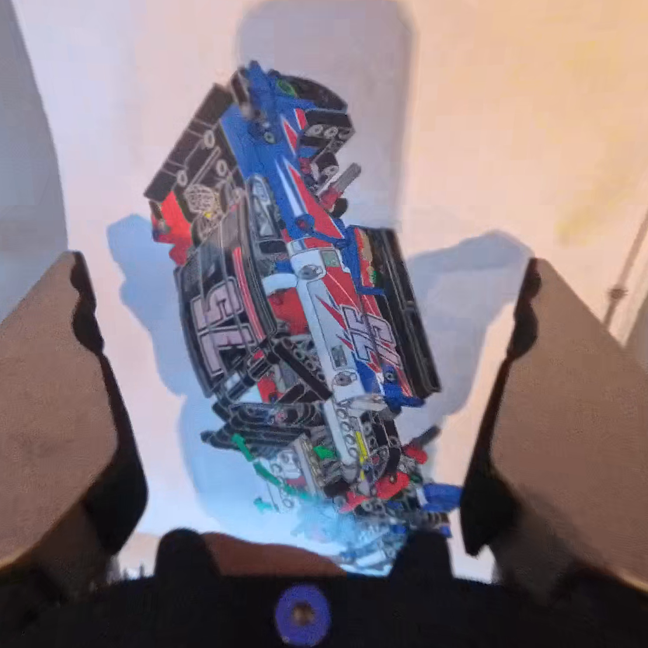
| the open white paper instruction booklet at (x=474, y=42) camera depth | 12.0 centimeters. |
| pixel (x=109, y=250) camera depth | 16.7 centimeters. |
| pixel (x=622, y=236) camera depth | 14.4 centimeters. |
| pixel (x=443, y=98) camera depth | 12.8 centimeters. |
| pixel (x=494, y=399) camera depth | 8.6 centimeters. |
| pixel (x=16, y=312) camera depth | 9.8 centimeters. |
